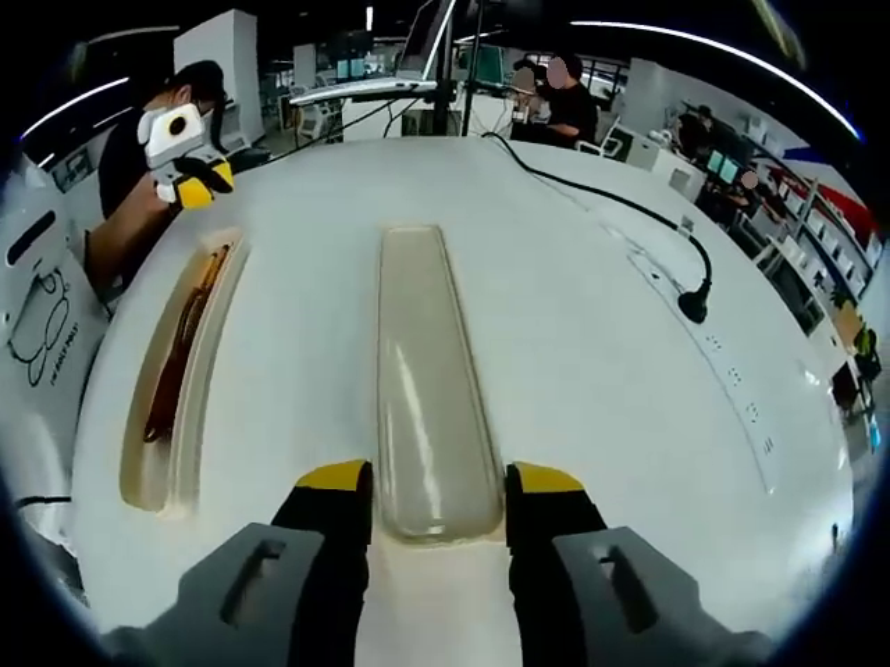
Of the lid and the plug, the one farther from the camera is the plug.
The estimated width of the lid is 51 mm.
